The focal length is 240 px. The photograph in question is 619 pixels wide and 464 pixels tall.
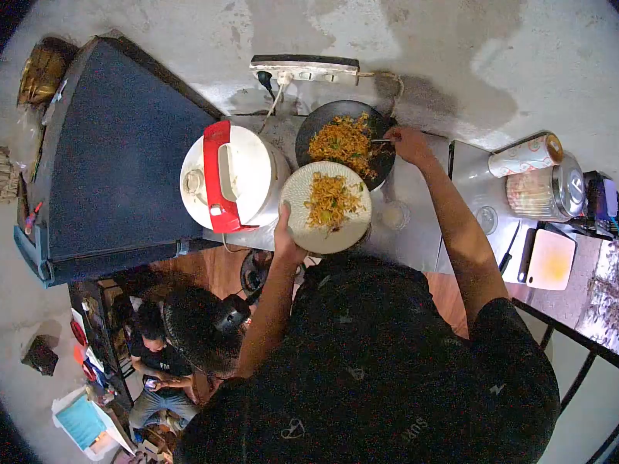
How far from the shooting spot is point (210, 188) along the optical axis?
0.48m

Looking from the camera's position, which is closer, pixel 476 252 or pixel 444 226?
pixel 476 252

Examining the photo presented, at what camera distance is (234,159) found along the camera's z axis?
0.51m

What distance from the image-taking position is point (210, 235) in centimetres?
77.2

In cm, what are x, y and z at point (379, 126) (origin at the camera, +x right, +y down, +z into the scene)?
(18.6, -28.5, 57.9)

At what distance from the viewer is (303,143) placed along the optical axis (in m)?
0.61

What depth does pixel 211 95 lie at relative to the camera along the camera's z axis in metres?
0.64

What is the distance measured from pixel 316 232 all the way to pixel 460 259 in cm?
31.6

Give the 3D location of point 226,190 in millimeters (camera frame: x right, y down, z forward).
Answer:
(-186, -93, 504)

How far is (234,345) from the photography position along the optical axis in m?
0.75

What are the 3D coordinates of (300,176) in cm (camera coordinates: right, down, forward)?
(-2.2, -13.1, 55.1)

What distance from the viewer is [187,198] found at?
0.53 m

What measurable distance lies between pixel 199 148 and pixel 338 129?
360 millimetres

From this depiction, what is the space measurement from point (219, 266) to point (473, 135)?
1633mm

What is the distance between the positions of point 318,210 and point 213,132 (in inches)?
12.26

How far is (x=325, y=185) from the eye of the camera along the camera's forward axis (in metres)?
0.54

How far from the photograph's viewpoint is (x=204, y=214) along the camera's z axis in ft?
1.73

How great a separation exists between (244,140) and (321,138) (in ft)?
0.67

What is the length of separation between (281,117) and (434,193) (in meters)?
0.55
